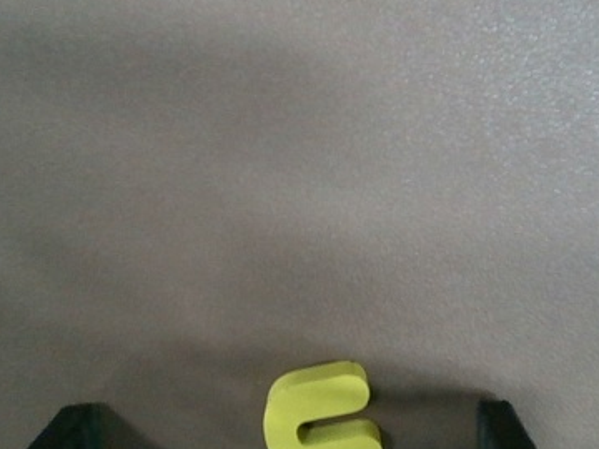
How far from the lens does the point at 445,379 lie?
0.145 metres

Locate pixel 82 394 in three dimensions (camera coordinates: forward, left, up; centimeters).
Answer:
(15.0, 4.9, -3.8)

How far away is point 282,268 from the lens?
5.56 inches

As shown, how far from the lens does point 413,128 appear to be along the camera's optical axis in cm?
13.4

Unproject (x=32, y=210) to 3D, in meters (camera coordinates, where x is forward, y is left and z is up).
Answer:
(0.141, 0.057, 0.003)

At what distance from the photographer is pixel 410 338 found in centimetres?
14.4

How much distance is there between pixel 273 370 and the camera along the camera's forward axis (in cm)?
14.6

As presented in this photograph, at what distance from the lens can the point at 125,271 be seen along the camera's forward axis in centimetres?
14.3

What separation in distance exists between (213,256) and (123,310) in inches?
0.92

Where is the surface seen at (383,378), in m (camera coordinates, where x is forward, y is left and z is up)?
(0.146, -0.019, -0.034)

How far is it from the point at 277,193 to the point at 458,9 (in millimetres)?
54

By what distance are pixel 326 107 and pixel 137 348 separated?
6.8 cm

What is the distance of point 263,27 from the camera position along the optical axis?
130 mm

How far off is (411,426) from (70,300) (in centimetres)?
8.1

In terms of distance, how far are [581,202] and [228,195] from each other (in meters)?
0.076

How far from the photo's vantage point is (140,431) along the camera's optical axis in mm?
151

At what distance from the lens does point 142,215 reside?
14.0 centimetres

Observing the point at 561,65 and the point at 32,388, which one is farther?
the point at 32,388

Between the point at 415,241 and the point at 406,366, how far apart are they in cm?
2.9
